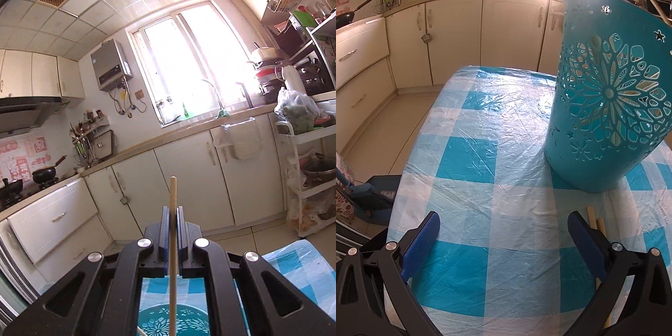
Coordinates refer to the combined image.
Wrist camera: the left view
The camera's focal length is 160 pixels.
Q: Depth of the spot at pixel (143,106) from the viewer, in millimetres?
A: About 1498 mm.
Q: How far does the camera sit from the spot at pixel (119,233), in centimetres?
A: 130.4 cm.
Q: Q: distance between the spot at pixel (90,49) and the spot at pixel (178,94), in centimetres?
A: Straight line: 138.5 cm.
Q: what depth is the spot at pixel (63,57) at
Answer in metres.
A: It's about 1.301 m away.
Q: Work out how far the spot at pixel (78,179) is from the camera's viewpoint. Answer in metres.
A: Roughly 1.179 m from the viewpoint.
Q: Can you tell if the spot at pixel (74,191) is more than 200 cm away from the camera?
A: nope
